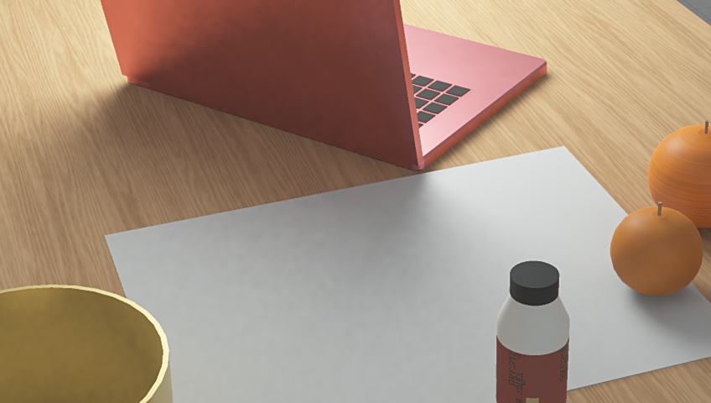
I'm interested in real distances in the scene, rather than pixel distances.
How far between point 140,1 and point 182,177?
0.562 ft

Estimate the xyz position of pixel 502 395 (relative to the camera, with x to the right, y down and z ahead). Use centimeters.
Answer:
(9.2, 12.1, 97.4)

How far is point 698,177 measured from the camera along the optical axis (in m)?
1.14

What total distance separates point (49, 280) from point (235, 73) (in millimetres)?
271

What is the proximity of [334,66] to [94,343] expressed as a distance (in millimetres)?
358

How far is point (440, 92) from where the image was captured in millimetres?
1365

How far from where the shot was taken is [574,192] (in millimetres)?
1235

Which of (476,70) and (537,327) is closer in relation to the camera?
(537,327)

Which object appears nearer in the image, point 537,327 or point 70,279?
point 537,327

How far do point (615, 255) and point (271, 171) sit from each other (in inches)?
12.69

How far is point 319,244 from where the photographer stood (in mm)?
1182

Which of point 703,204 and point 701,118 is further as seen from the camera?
point 701,118

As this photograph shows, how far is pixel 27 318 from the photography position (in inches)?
38.76

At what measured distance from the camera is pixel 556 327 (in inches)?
37.10

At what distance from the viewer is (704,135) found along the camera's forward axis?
1156 mm

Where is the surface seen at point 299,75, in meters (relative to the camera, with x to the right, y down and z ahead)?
(-0.046, -0.104, 1.280)

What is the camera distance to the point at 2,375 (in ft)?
3.27
